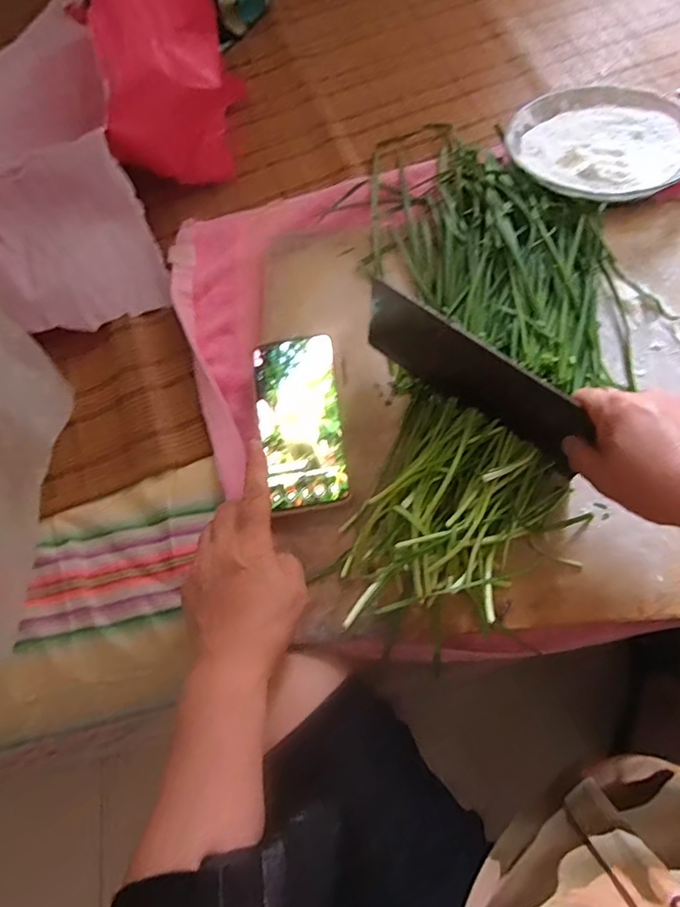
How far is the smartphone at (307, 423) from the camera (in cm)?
46.0
